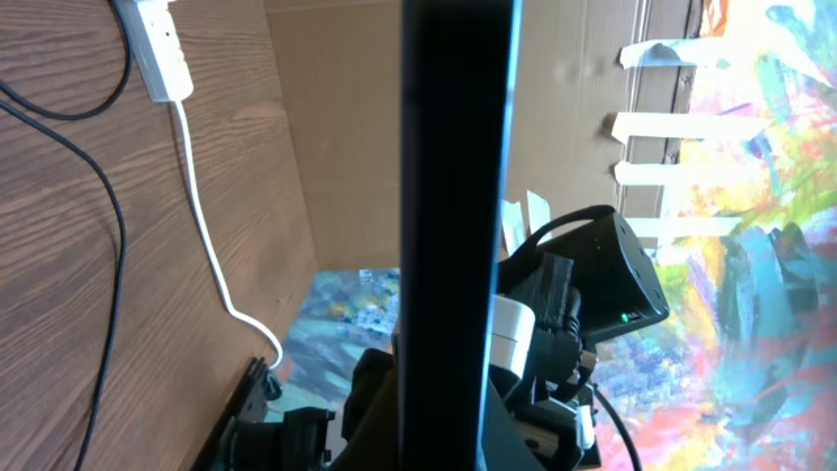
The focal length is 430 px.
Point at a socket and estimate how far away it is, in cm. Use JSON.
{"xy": [149, 28], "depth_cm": 45.5}
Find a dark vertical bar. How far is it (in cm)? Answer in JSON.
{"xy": [446, 340], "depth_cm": 5.6}
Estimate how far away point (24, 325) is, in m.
0.33
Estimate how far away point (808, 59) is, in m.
0.86
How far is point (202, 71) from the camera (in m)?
0.59
